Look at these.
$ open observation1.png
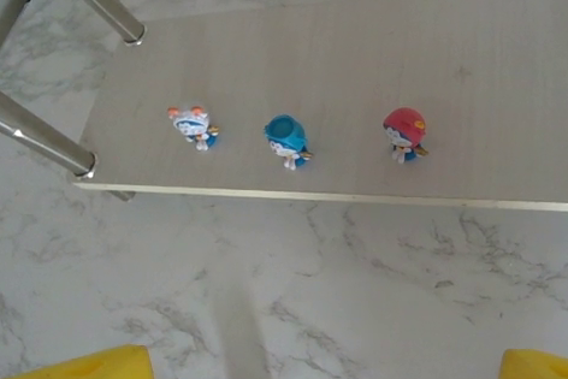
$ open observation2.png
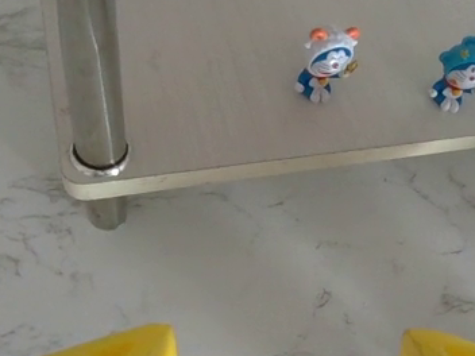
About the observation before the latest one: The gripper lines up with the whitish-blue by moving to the left.
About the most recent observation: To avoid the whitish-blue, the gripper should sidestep left.
